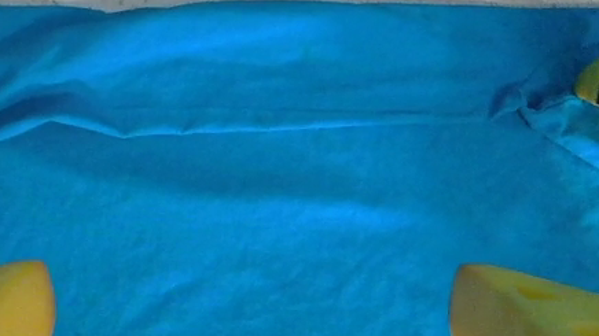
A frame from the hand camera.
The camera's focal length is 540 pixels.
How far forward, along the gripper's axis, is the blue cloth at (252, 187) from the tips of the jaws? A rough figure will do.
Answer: 16 centimetres
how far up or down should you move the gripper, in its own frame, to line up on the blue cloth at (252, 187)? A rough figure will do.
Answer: 10 centimetres down
